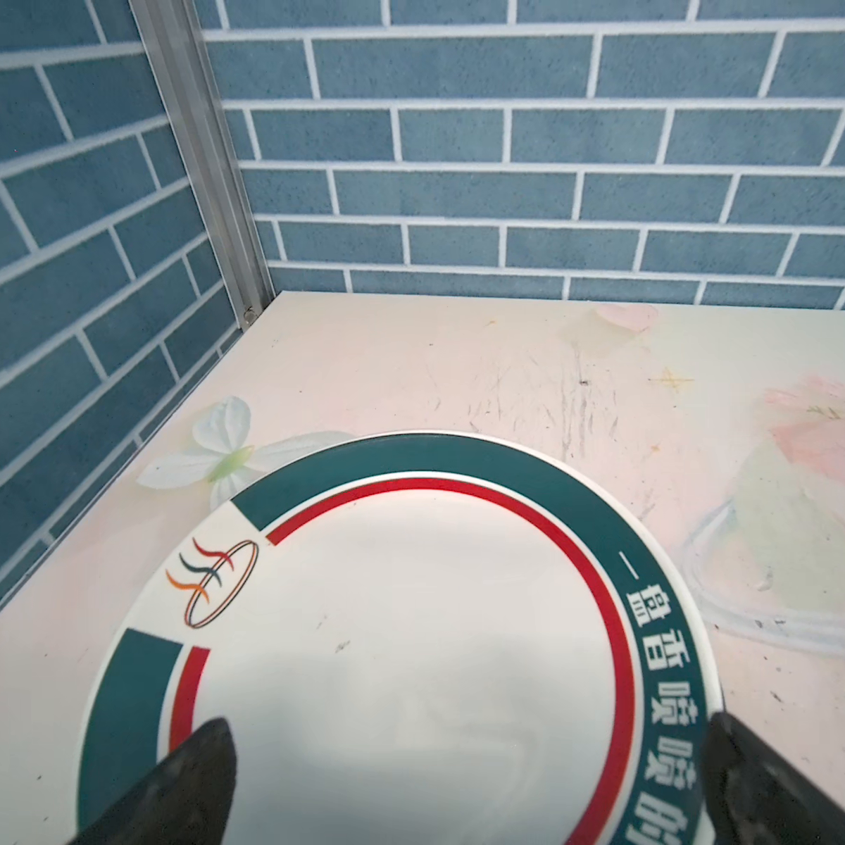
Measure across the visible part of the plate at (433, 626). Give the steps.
Actual span ≈ 18.0 cm
Edges: (118, 634), (707, 642)
Span in the image = √((707 − 118)² + (642 − 634)²) = 589 px
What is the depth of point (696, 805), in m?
0.11
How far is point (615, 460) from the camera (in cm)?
26.7
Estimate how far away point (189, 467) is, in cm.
27.1
